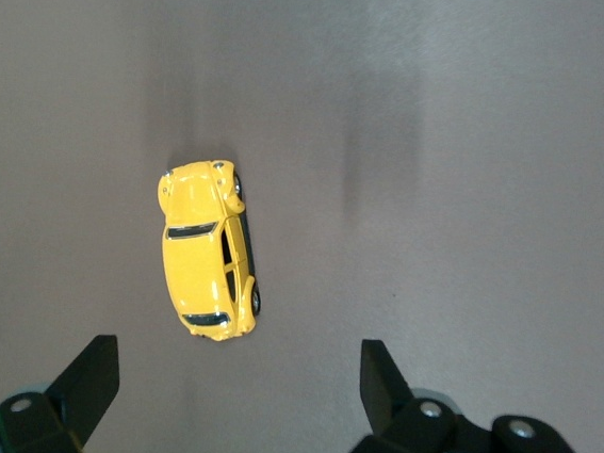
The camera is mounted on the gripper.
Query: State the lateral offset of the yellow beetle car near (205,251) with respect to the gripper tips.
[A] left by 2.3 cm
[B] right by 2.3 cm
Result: A
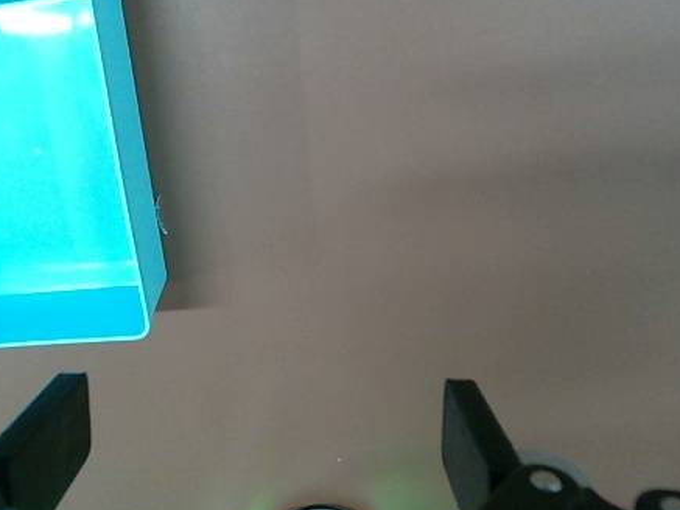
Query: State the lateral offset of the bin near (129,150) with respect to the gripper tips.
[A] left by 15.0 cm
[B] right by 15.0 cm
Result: A
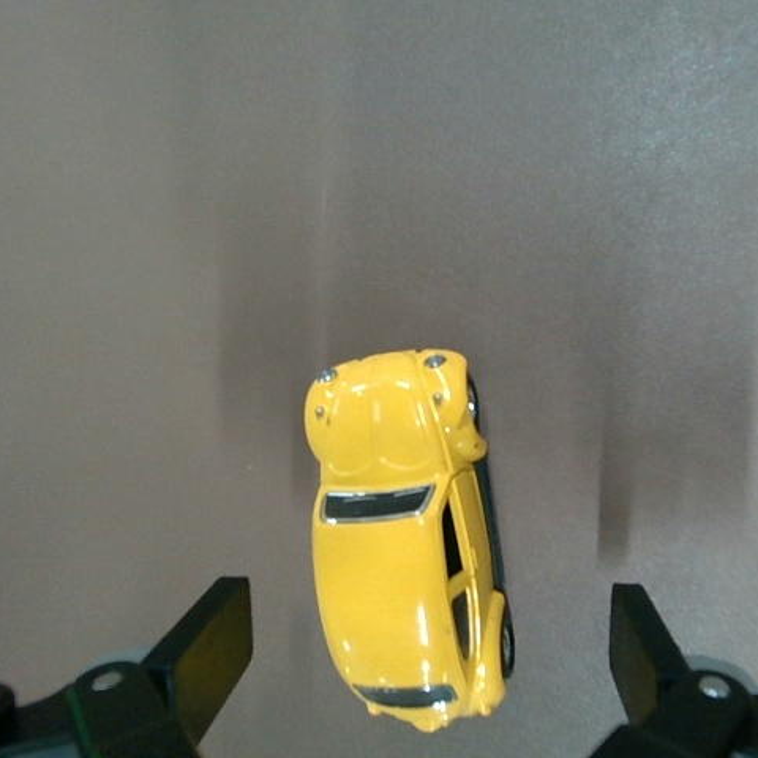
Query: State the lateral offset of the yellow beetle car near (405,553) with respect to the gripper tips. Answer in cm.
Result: Left by 0.6 cm.
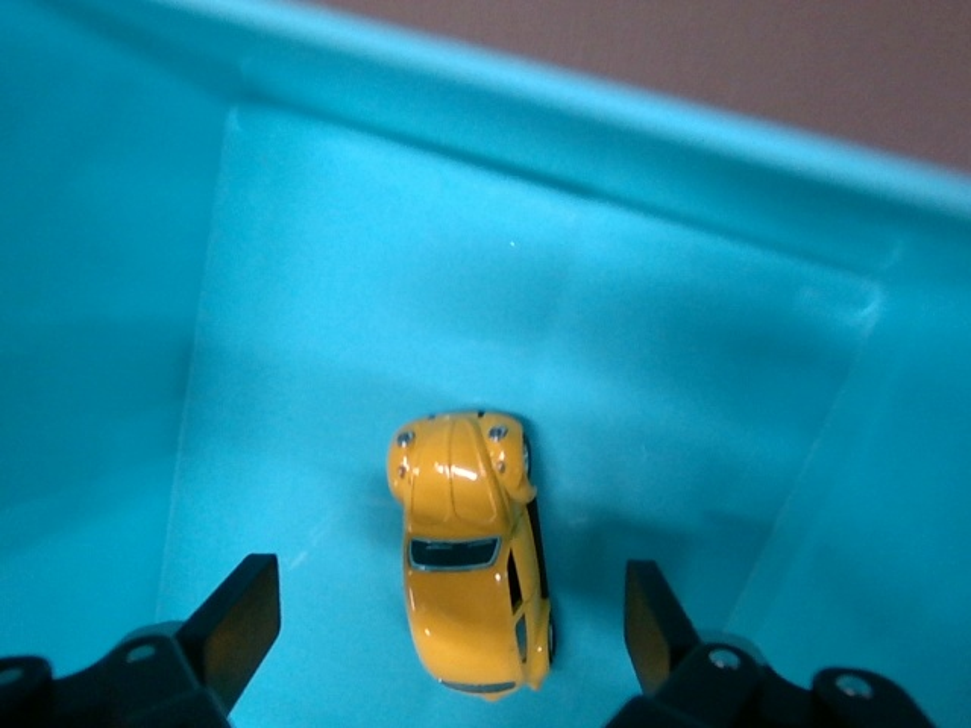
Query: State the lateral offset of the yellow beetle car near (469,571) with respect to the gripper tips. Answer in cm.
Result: Right by 0.4 cm.
